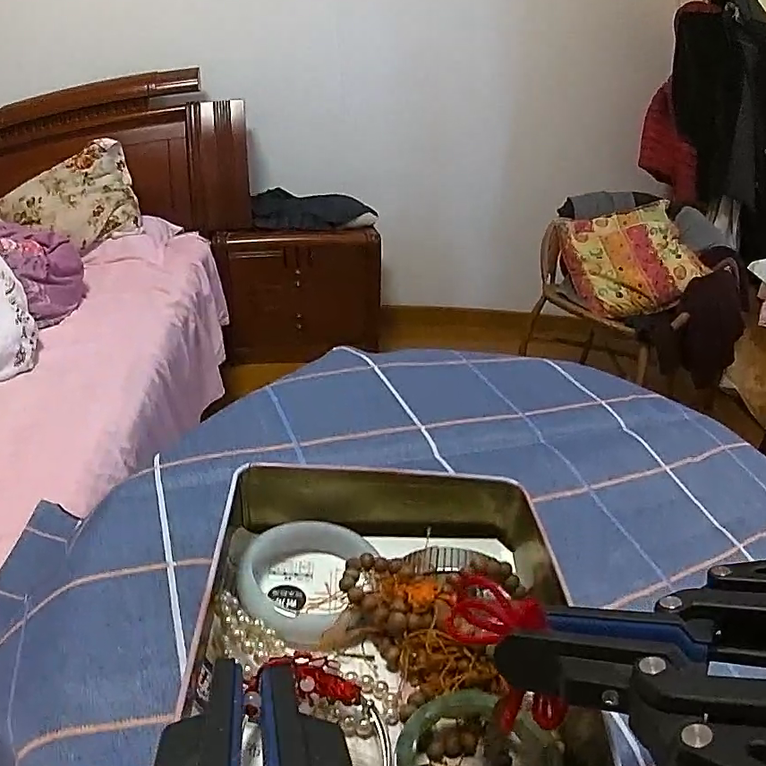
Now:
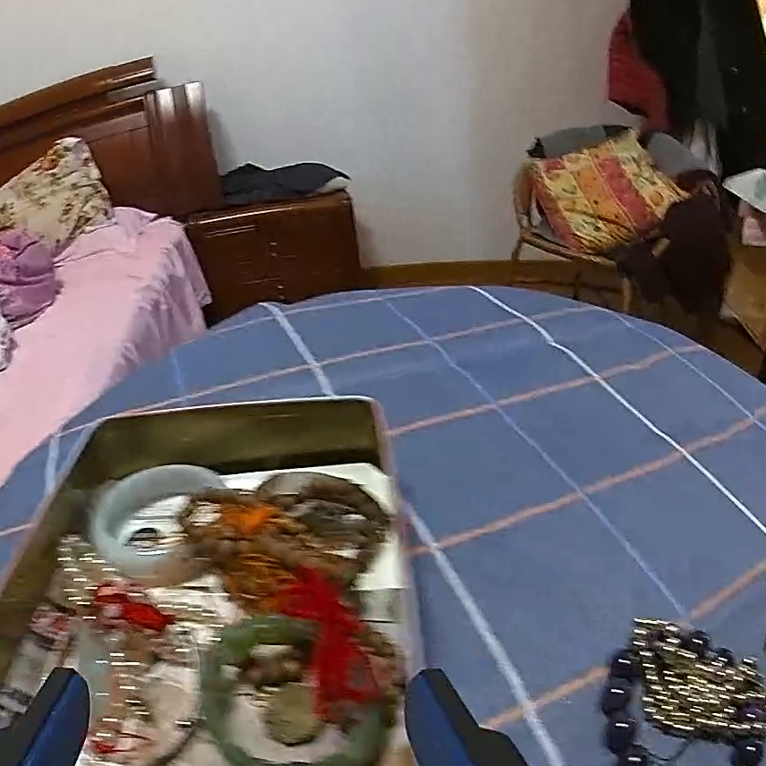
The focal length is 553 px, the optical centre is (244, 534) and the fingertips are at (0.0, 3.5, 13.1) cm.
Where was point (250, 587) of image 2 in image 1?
[421, 661]
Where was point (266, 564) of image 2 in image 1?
[443, 641]
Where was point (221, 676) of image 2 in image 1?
[411, 751]
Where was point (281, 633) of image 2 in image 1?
[461, 710]
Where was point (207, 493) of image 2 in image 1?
[370, 560]
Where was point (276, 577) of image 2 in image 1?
[452, 655]
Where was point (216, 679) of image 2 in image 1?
[408, 755]
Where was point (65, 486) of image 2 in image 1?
[225, 538]
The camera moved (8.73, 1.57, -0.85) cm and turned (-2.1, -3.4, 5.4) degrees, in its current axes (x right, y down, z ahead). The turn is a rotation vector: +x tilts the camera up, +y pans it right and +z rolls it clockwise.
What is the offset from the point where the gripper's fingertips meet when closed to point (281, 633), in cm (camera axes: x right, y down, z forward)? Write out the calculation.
In image 1: (461, 710)
Lens distortion: too large to triangulate
Depth by eye ≈ 19.6 cm
Right of the camera = (x - centre x) × depth / focal length = (281 - 244) × 19.6 / 553 = 1.3 cm
Down from the camera = (y - centre y) × depth / focal length = (633 - 534) × 19.6 / 553 = 3.5 cm
Offset = (right, down, depth) - fingertips = (1.3, 3.5, 19.6) - (0.0, 3.5, 13.1) = (1.3, 0.0, 6.5) cm
Is that point where the fingertips would close? no
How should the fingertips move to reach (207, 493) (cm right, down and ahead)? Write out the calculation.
In image 1: (370, 560)
Lens distortion: small
With the camera's turn undone = (370, 560) rotated by (2.1, 3.4, -5.4) degrees = (406, 526)
Parallax in x = 406 - 207 = 199 px
Pixels from centre = 406 - 244 = 162 px
Depth = (focal length × move right - pixels from centre × move ahead) / parallax = (553 × 8.73 - 162 × (-0.85)) / 199 = (4827.69 - (-137.7)) / 199 = 4965.39 / 199 = 25.0 cm
Right of the camera = (x - centre x) × depth / focal length = (207 - 244) × 25.0 / 553 = -1.7 cm
Down from the camera = (y - centre y) × depth / focal length = (493 - 534) × 25.0 / 553 = -1.9 cm
Offset = (right, down, depth) - fingertips = (-1.7, -1.9, 25.0) - (0.0, 3.5, 13.1) = (-1.7, -5.4, 11.9) cm
Is that point where the fingertips would close? no
